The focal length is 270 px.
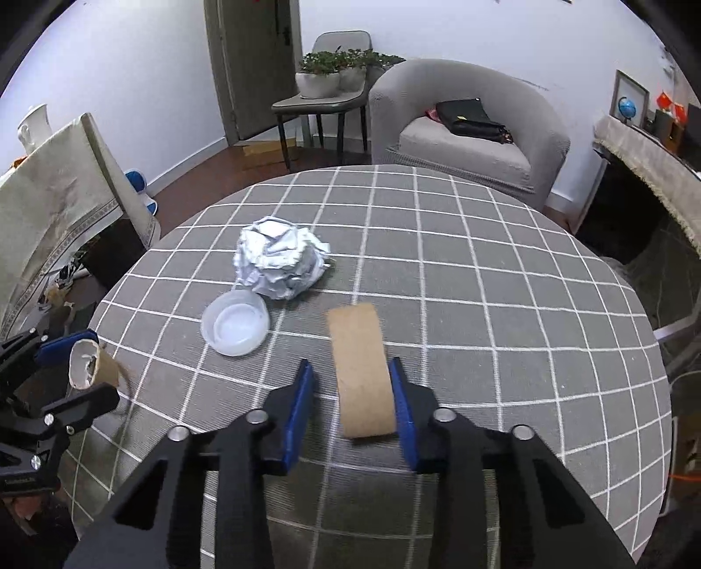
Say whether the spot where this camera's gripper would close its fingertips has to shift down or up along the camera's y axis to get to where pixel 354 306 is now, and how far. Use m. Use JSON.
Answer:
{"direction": "up", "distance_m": 0.031}

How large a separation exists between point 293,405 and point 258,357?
60 millimetres

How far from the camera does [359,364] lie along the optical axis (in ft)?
0.33

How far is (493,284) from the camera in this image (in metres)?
0.16

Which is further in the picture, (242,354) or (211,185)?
(211,185)

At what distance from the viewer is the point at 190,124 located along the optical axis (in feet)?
4.90

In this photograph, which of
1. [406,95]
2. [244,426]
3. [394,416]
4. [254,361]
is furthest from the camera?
[406,95]

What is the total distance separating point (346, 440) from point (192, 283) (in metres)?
0.15

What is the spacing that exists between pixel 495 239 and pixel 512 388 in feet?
0.41

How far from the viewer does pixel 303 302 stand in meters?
0.16

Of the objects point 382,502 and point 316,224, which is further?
point 316,224

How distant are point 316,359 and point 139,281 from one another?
0.567 feet

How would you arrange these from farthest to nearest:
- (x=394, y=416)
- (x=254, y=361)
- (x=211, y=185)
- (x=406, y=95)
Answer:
(x=211, y=185)
(x=406, y=95)
(x=254, y=361)
(x=394, y=416)

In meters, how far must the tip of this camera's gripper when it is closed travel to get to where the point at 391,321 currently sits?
0.04

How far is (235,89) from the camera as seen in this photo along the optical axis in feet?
5.33

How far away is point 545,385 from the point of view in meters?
0.12

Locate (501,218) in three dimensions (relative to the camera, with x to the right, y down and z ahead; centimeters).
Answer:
(14.0, -7.0, 21.2)

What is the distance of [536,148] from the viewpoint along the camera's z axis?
2.125ft

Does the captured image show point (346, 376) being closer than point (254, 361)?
Yes

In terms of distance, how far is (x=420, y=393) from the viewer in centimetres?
9.0

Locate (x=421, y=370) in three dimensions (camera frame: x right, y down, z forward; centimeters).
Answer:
(3.6, 3.8, 12.9)

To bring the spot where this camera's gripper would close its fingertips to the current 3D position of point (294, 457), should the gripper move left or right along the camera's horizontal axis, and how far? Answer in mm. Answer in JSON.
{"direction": "left", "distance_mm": 17}

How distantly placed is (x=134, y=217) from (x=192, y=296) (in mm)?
543

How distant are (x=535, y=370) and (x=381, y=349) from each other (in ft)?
0.32

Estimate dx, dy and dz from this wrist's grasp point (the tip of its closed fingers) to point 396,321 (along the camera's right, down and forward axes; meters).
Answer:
(0.025, -0.022, 0.019)

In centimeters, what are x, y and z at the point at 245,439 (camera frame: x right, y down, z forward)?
(-3.0, 4.1, 6.5)

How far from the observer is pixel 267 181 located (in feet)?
0.85
